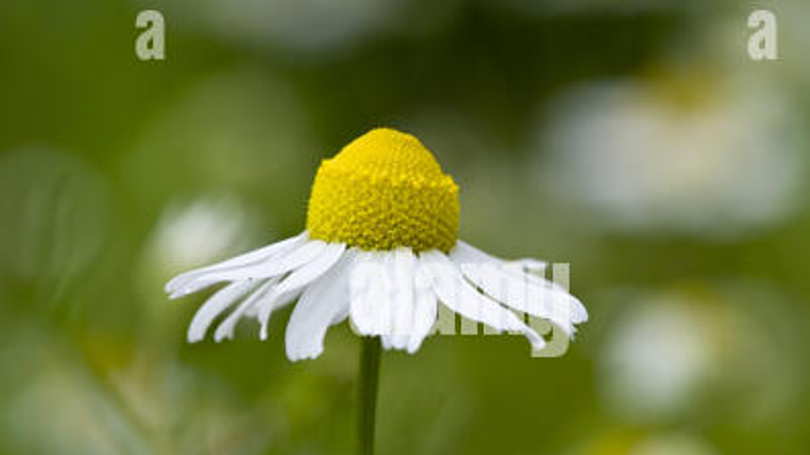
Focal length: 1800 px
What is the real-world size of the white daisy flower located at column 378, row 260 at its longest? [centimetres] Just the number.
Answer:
2.0
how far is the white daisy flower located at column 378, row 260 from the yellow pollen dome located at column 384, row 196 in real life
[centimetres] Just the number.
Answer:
0.3
